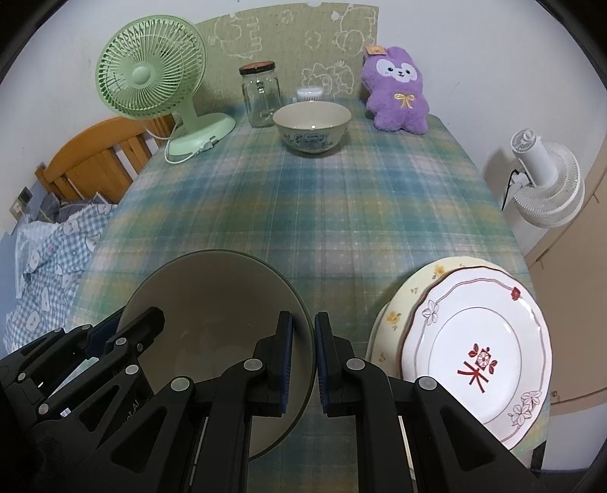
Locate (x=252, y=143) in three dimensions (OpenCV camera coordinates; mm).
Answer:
(-95, -220, 399)

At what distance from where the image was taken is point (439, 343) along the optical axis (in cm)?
16.8

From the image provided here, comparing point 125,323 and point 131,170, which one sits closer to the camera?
point 125,323

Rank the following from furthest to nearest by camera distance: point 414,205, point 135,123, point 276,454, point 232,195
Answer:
point 135,123 → point 232,195 → point 414,205 → point 276,454

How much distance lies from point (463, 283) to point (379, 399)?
166mm

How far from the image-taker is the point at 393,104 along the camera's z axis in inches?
13.96

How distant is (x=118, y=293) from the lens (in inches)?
9.81

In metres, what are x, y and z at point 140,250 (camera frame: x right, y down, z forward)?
(-0.237, -0.013, 0.284)

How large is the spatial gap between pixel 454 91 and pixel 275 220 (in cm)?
58.9

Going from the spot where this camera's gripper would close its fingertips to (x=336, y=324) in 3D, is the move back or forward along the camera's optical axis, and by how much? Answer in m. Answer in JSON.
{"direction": "forward", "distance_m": 0.086}

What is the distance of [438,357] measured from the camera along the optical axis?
0.530 ft

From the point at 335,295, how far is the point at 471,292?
5.35 inches

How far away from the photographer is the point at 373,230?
10.63 inches

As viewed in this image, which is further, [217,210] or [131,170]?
[131,170]

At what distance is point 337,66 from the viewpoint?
0.404 metres

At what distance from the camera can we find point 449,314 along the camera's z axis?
174mm

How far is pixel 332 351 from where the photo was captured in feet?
0.281

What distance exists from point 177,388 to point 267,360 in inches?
1.42

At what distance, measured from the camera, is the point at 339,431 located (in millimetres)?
162

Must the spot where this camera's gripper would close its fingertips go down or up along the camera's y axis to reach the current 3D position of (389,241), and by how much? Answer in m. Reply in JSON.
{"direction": "up", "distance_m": 0.058}

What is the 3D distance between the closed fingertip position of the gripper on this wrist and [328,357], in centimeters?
4.8

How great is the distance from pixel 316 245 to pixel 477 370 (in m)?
0.216

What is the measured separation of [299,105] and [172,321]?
382mm

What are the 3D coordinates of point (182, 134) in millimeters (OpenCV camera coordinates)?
(-275, -287, 429)

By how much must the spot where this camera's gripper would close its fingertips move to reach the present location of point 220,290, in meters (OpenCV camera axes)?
(-0.055, -0.016, 0.017)

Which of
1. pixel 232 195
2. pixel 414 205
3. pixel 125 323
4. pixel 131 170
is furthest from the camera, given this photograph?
pixel 131 170

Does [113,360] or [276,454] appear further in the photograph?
[276,454]
